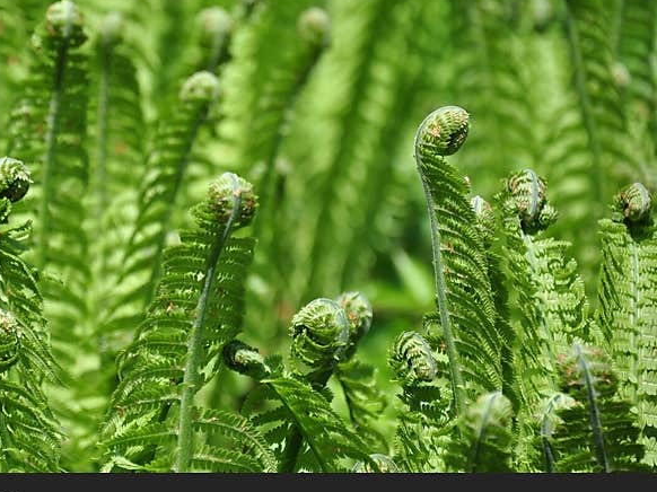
Input: Distance, the curled fiddlehead near <458, 260> to the sunlit fern leaf near <63, 207>?
Options: 316 millimetres | 547 millimetres
Output: 316 millimetres
Input: Give me the range from the camera to the sunlit fern leaf near <63, 207>.
Options: 2061 millimetres | 1101 millimetres
Output: 1101 millimetres
Input: Nearer to camera: the curled fiddlehead near <458, 260>, or the fern frond near <590, 90>?
Options: the fern frond | the curled fiddlehead
Output: the curled fiddlehead
